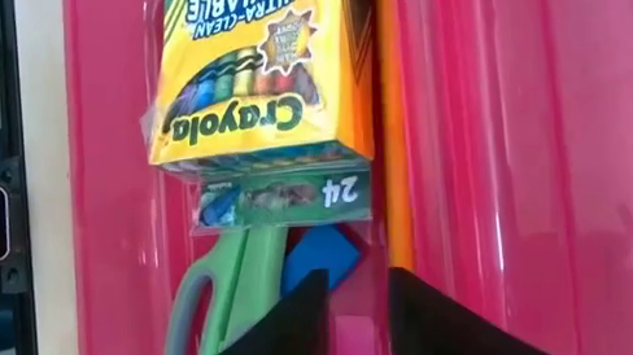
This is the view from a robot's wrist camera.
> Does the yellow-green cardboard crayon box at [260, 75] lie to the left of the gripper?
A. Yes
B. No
A
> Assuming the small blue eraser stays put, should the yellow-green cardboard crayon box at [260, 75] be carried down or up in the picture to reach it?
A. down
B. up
A
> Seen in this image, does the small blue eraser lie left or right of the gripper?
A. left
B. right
A
